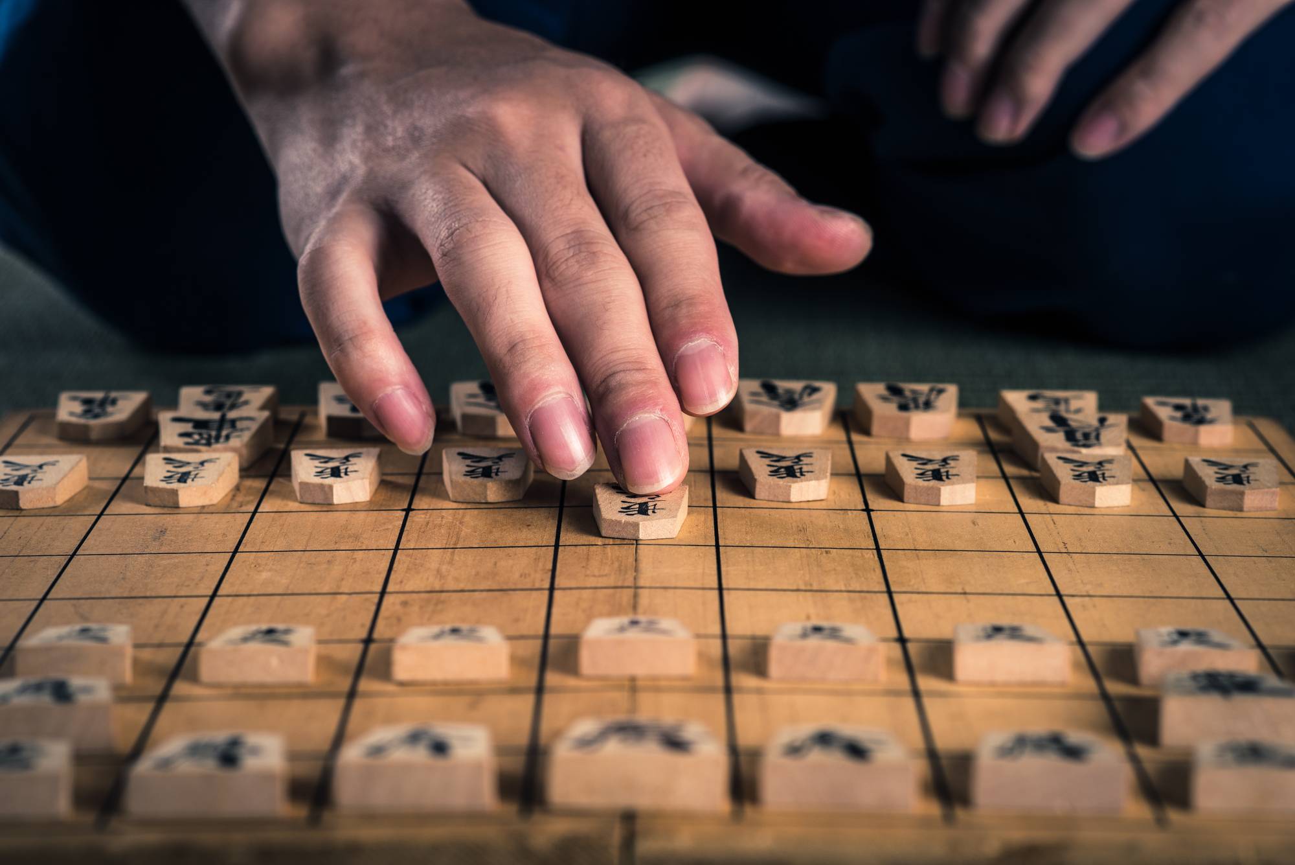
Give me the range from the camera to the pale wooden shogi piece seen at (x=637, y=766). approx. 12 in
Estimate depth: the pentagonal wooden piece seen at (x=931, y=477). approx. 16 in
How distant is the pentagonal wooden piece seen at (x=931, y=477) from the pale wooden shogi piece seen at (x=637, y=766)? approx. 5 in
